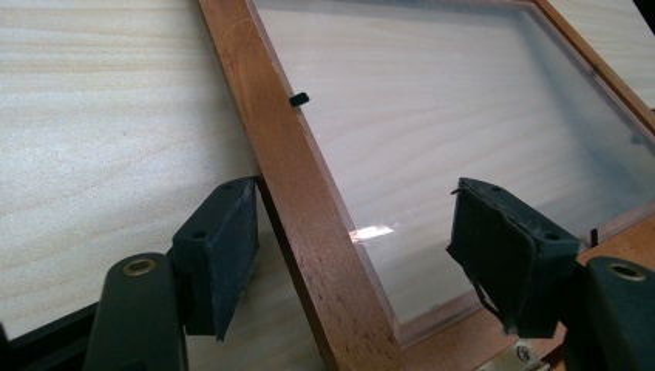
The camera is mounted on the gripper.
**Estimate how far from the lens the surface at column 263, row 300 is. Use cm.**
Roughly 11.5 centimetres

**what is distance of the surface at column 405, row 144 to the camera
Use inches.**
Roughly 6.6 inches

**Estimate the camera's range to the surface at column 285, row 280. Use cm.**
Roughly 12.0 centimetres

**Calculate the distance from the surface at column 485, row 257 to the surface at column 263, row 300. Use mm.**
Roughly 72 millimetres

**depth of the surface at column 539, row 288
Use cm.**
Roughly 6.8 centimetres

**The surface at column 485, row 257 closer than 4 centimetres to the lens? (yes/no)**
No

